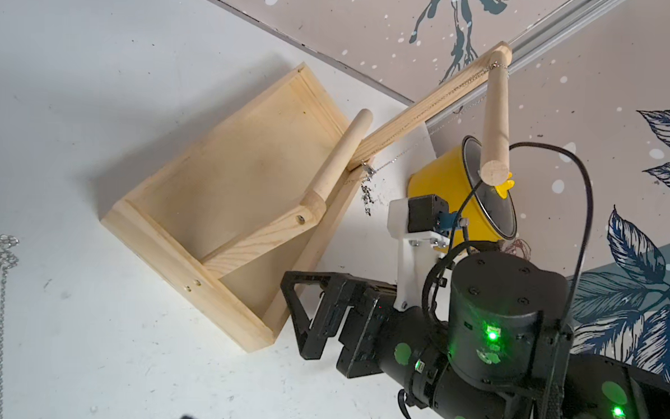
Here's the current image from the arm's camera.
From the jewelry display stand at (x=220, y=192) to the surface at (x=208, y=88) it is 11.5cm.
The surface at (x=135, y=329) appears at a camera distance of 28.9cm.
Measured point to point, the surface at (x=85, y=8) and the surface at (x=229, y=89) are 13.3cm apart.
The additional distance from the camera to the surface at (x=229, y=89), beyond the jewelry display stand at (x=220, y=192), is 6.3cm.
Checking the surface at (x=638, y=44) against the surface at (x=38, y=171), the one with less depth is the surface at (x=38, y=171).
